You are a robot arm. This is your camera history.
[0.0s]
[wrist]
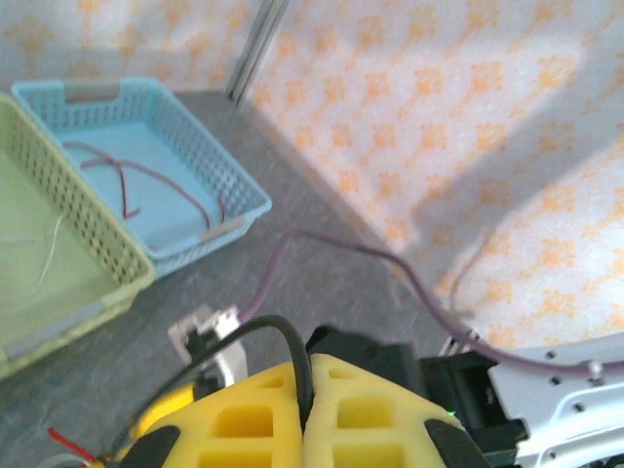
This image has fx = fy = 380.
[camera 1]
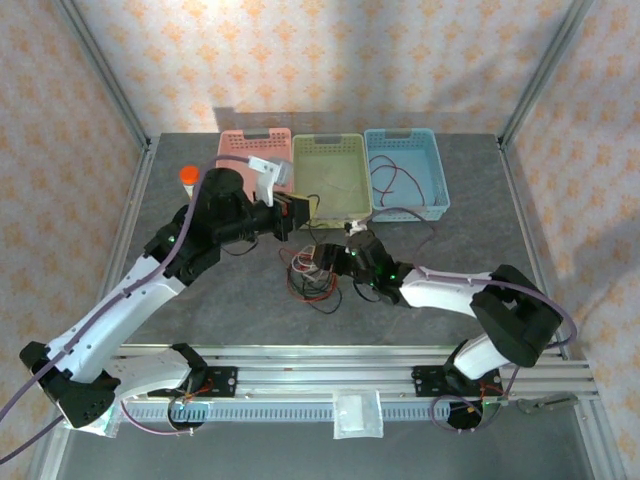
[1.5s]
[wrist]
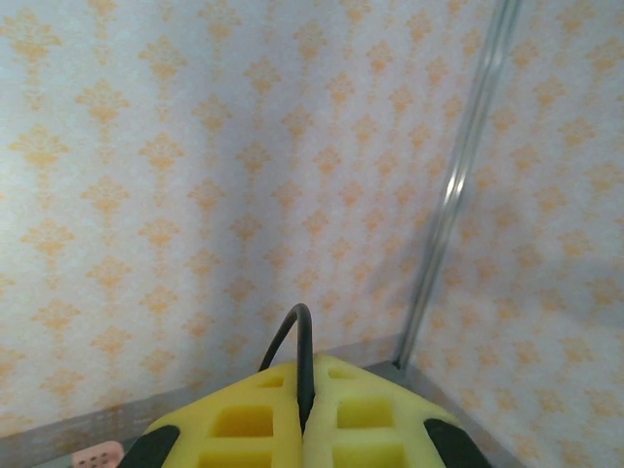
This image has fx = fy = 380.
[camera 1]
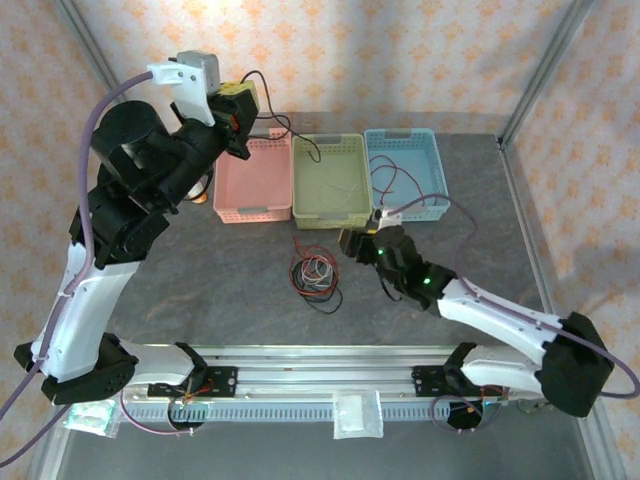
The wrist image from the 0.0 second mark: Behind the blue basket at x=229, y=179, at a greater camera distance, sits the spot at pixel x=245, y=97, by 0.30 metres.
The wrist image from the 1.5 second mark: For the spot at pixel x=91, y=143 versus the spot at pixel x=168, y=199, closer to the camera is the spot at pixel x=91, y=143.
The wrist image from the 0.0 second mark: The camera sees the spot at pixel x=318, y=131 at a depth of 0.82 metres.
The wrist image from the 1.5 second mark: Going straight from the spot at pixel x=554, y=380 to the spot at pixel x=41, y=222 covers 0.91 metres.
